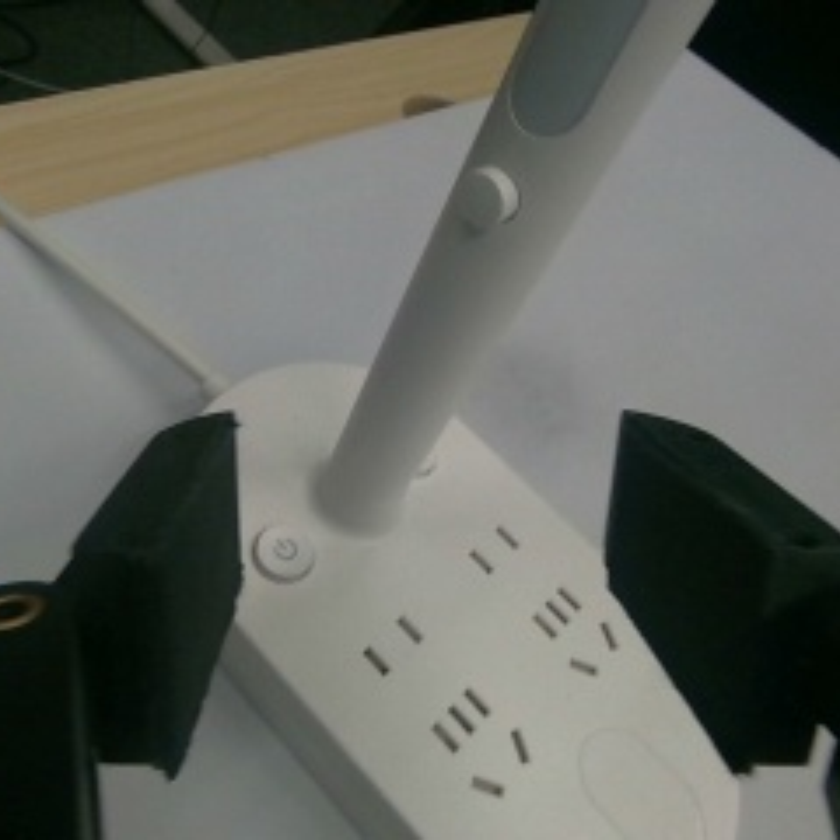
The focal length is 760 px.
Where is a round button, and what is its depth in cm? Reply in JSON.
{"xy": [281, 547], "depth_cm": 19.7}
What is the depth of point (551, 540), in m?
0.22
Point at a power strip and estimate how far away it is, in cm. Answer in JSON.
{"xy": [442, 663], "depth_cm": 19.2}
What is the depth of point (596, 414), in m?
0.31
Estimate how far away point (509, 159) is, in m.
0.12
